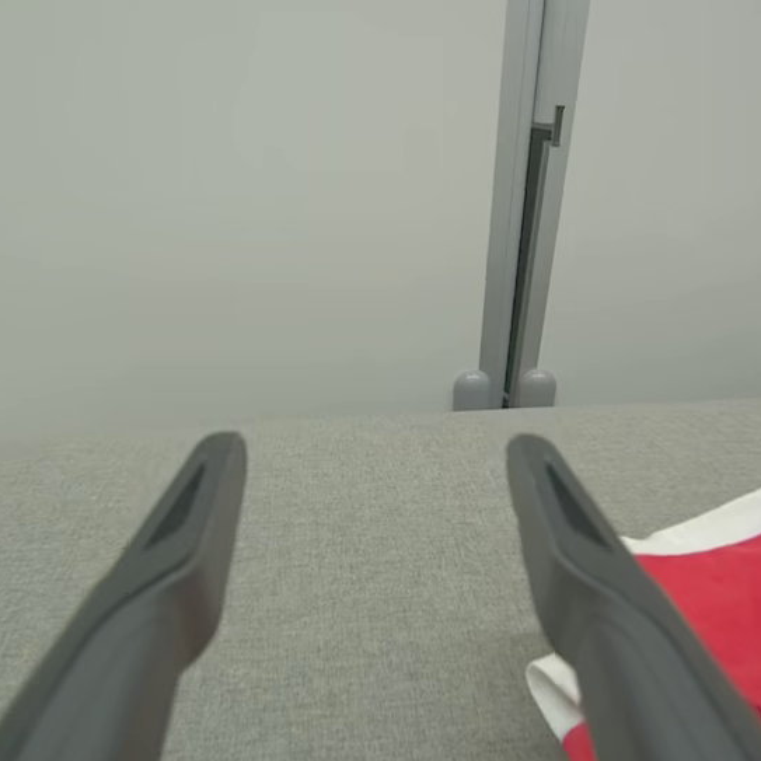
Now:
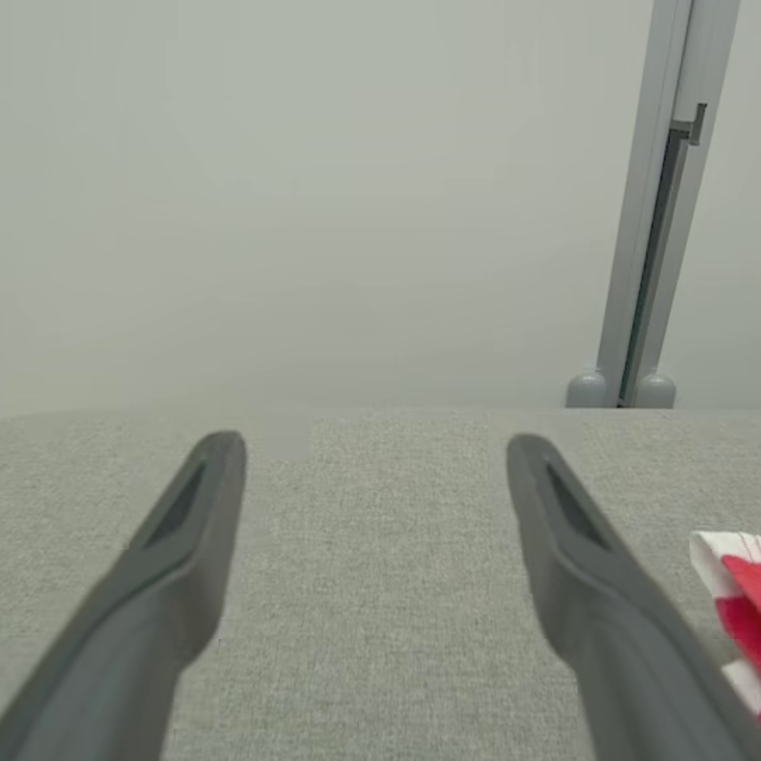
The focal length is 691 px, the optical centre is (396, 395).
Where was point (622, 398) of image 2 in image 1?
[507, 393]
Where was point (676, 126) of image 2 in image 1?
[537, 128]
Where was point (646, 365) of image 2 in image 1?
[527, 361]
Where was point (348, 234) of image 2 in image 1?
[219, 244]
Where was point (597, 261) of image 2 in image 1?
[472, 262]
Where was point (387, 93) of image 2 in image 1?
[248, 99]
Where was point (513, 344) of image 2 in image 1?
[397, 348]
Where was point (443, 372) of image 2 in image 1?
[329, 379]
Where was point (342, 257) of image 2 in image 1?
[215, 267]
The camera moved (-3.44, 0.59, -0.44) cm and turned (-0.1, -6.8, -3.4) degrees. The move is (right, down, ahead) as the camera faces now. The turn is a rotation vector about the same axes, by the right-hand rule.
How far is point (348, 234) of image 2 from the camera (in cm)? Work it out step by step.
Same point in image 1: (219, 244)
Lens distortion: small
With the camera's turn undone = (219, 244) rotated by (0.1, 6.8, 3.4) degrees = (313, 238)
Shift in x = 313 - 348 = -35 px
Pixels from centre = 313 - 396 = -83 px
Depth = (focal length * move right - pixels from centre * move ahead) / shift = (691 * (-3.44) - (-83) * (-0.44)) / (-35) = (-2377.04 - 36.52) / (-35) = -2413.56 / (-35) = 69.0 cm
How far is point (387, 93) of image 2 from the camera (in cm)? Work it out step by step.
Same point in image 1: (248, 99)
Lens distortion: small
With the camera's turn undone = (248, 99) rotated by (0.1, 6.8, 3.4) degrees = (349, 97)
Shift in x = 349 - 387 = -38 px
Pixels from centre = 349 - 396 = -47 px
Depth = (focal length * move right - pixels from centre * move ahead) / shift = (691 * (-3.44) - (-47) * (-0.44)) / (-38) = (-2377.04 - 20.68) / (-38) = -2397.72 / (-38) = 63.1 cm
